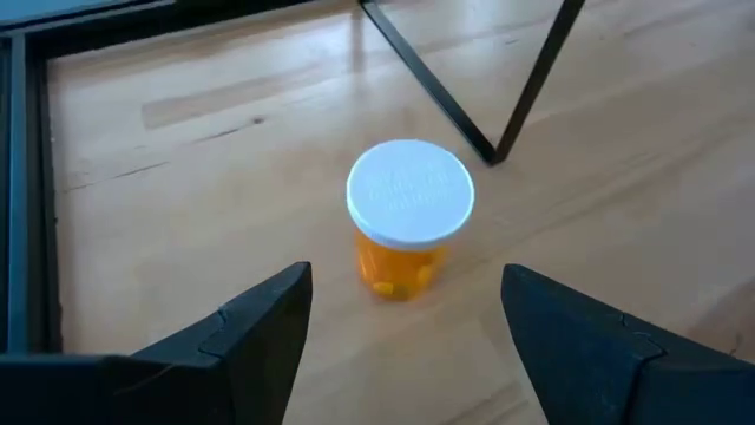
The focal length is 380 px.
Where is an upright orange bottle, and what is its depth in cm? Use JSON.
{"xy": [408, 236], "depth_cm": 12.4}
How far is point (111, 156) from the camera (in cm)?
21.2
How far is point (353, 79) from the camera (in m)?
0.26
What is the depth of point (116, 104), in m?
0.23
